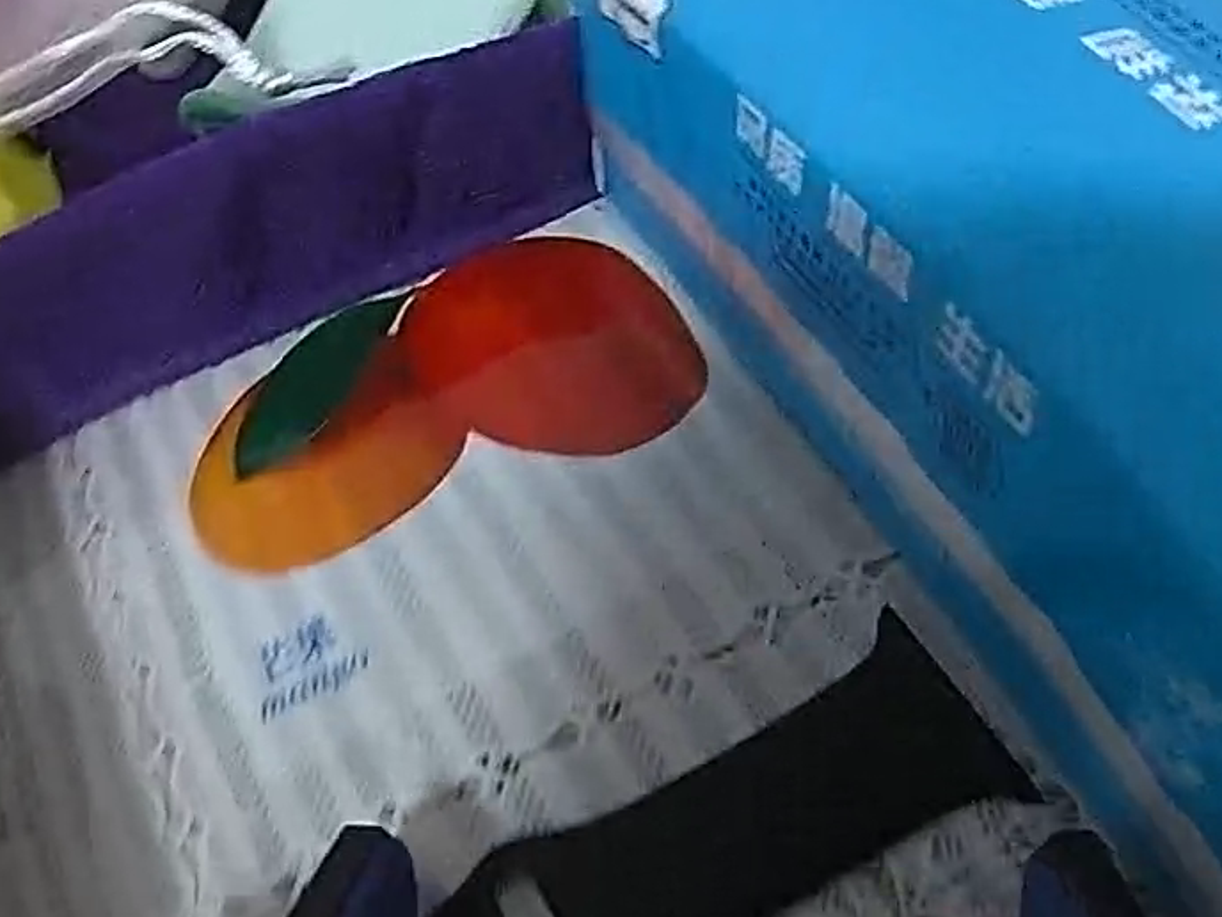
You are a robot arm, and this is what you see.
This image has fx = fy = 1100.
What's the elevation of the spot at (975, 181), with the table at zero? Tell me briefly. Its height is 5.6 centimeters.
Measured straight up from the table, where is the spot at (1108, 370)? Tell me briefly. It's 5.4 centimeters up.
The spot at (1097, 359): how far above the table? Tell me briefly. It's 5.3 centimeters up.
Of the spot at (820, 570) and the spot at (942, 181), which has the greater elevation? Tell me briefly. The spot at (942, 181) is higher.
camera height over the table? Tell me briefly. It's 12.4 centimeters up.
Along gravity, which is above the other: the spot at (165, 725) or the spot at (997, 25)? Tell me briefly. It's the spot at (997, 25).
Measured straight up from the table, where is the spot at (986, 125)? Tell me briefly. It's 5.7 centimeters up.
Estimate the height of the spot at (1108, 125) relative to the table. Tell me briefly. It's 5.8 centimeters up.
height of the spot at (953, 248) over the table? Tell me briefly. It's 5.3 centimeters up.
